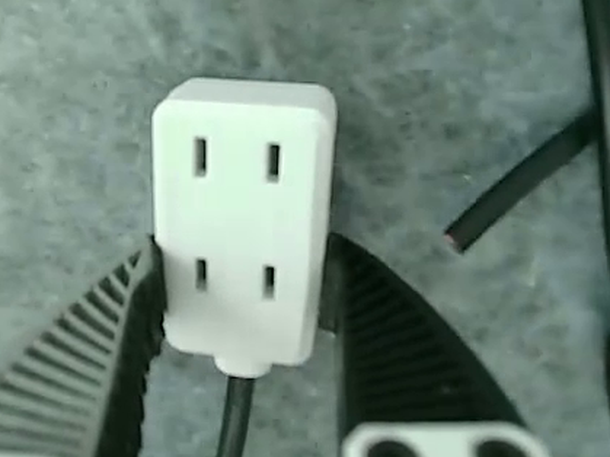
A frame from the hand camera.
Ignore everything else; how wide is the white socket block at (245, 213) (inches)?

1.2 in

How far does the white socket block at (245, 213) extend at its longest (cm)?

5.4 cm

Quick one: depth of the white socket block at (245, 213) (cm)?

10.9 cm

